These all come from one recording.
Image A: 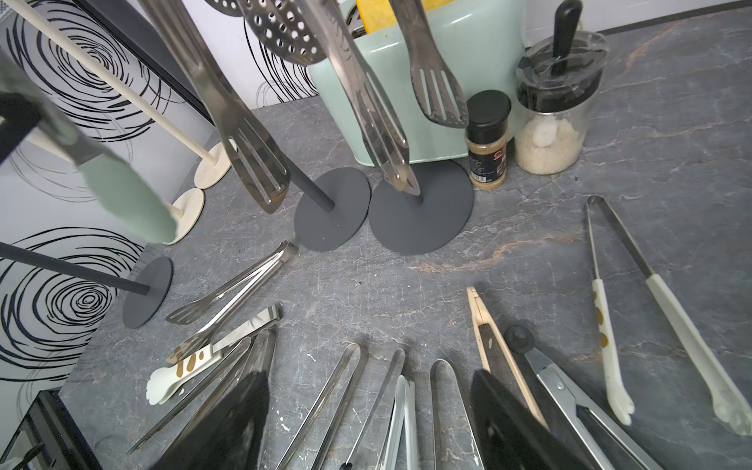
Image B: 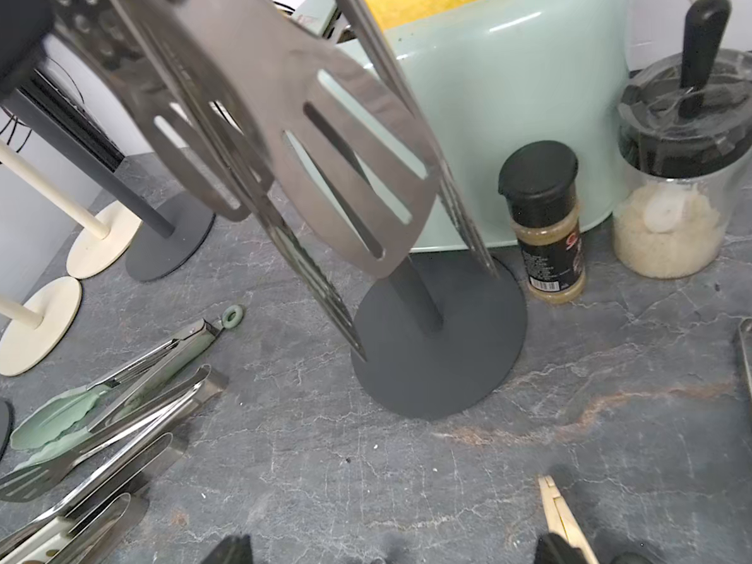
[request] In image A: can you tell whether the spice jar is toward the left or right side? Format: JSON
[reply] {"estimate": "right"}
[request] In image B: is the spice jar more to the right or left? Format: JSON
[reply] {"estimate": "right"}
